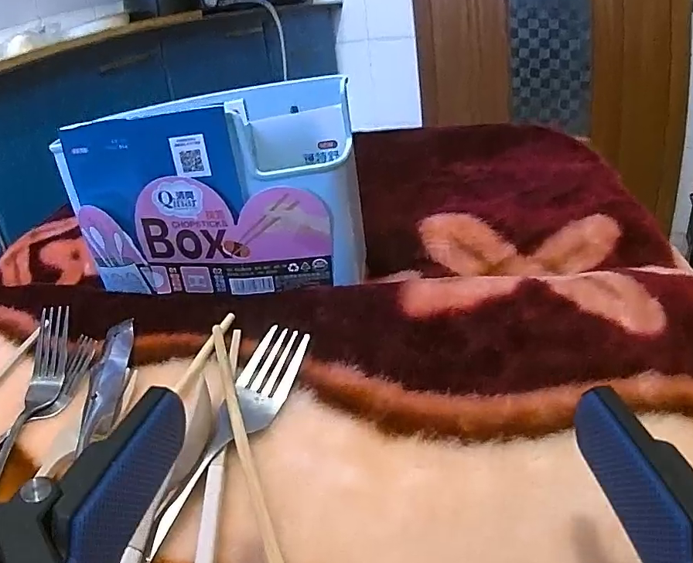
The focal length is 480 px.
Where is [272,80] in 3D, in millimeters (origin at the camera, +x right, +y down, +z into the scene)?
(-213, -557, 1235)

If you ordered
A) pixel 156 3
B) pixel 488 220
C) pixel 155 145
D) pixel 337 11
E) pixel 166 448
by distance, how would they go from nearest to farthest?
pixel 166 448 → pixel 155 145 → pixel 488 220 → pixel 156 3 → pixel 337 11

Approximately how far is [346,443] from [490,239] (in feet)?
0.609

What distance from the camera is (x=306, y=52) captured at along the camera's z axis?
4.402ft

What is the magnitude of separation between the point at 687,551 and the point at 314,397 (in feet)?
0.527

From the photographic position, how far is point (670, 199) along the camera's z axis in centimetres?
122.9

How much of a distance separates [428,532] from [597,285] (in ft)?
0.538

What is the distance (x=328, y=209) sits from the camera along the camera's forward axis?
0.252 metres

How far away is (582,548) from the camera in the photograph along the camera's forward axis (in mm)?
119

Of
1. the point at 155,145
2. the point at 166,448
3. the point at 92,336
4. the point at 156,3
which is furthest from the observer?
the point at 156,3

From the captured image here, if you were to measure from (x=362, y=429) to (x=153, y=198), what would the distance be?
0.167 meters

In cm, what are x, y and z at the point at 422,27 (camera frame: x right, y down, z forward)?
(22.9, -79.1, 131.6)

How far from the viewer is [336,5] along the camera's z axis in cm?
138.3

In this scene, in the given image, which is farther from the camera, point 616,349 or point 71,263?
point 71,263

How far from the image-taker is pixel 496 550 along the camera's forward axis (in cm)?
12.7

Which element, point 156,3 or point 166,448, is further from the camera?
point 156,3

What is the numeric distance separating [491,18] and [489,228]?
4.000 ft

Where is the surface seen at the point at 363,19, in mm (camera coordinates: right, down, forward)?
(48, -869, 1410)

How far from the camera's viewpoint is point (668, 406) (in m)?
0.156

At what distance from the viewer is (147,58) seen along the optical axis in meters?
0.847

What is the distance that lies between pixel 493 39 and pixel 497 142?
102.1 cm

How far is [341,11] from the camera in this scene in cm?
142.5
